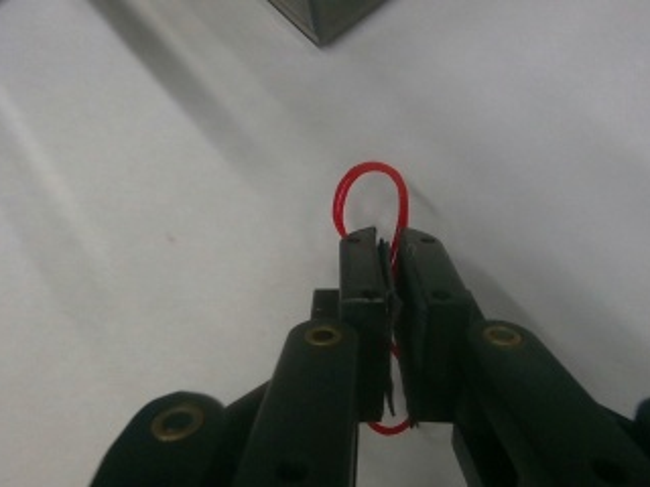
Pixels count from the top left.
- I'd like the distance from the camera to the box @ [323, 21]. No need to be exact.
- The depth of the box @ [323, 21] is 14 cm.
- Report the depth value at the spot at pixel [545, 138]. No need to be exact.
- The estimated depth of the spot at pixel [545, 138] from the camera is 13 cm.
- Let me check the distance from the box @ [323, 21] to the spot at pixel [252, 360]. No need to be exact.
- In the real scene, the box @ [323, 21] and the spot at pixel [252, 360] are separated by 11 cm, point to point.
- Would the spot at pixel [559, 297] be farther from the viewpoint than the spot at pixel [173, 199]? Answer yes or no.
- no
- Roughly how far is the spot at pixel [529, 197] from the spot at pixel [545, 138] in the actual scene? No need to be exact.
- distance from the spot at pixel [529, 197] to the spot at pixel [545, 138] is roughly 2 cm
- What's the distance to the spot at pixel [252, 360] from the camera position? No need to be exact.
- The distance between the lens and the spot at pixel [252, 360] is 13 cm.
